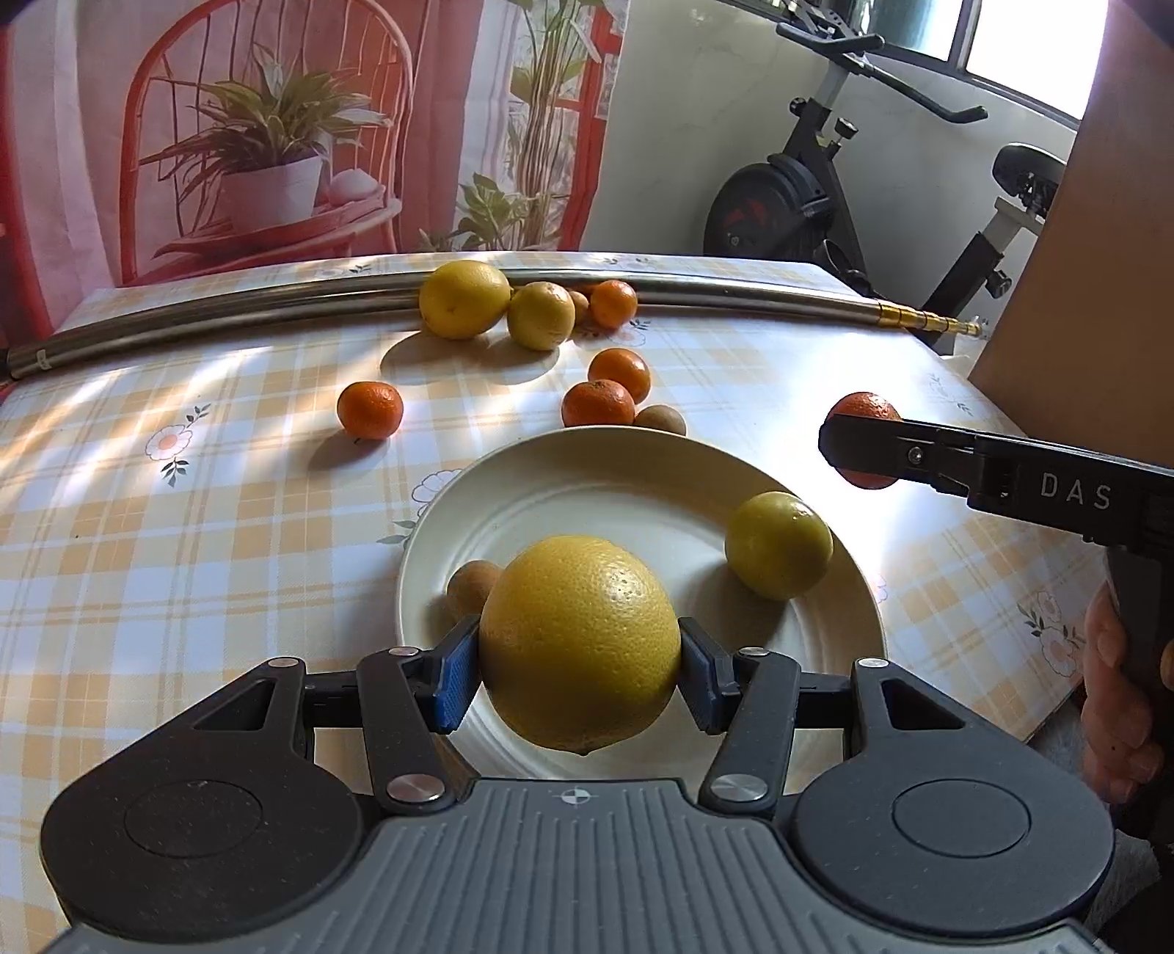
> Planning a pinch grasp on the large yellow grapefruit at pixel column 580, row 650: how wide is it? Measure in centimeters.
4.6
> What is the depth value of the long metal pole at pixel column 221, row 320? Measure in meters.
0.313
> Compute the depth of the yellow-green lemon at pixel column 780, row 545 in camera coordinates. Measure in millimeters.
208
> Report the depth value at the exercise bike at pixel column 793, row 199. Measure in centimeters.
106.9
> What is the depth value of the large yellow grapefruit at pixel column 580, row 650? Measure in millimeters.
112
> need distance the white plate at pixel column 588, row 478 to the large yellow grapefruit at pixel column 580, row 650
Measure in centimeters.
15.0
